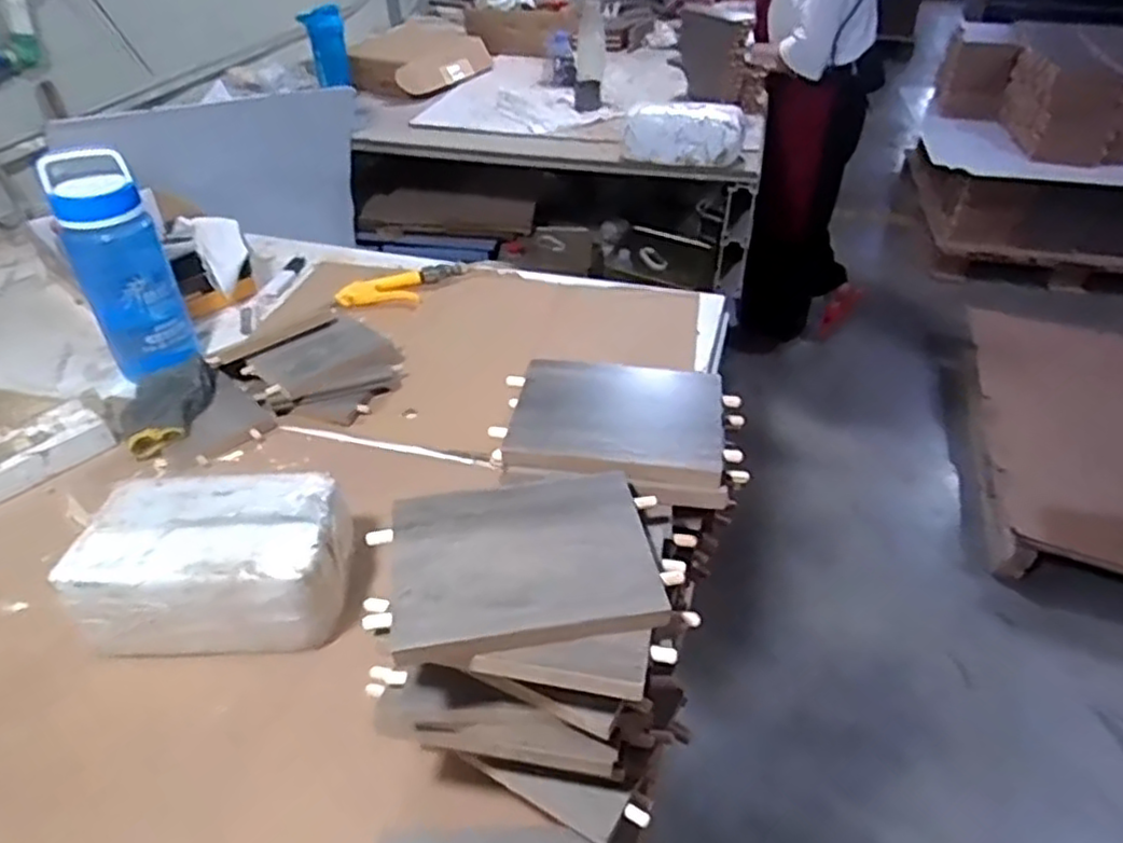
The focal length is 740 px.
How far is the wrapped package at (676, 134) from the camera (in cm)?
154.2
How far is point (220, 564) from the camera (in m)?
0.581
